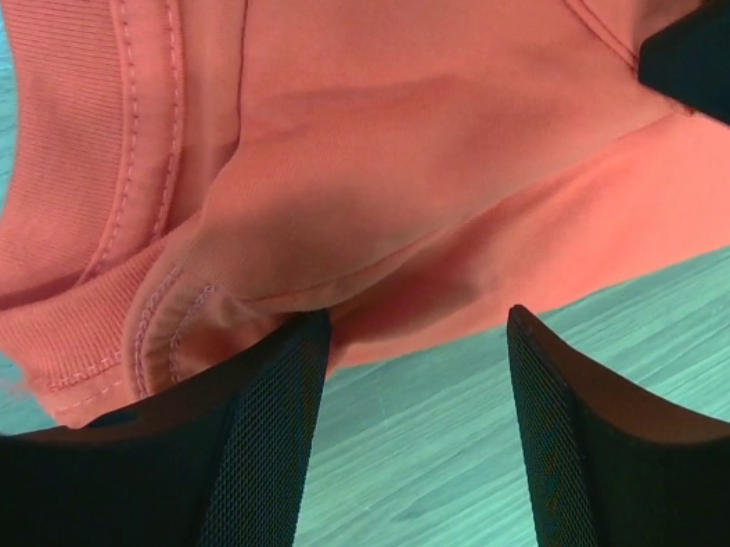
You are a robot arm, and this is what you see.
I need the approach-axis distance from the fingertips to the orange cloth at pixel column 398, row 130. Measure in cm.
1.9 centimetres
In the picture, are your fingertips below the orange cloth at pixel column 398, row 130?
yes
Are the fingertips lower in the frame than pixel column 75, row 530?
no
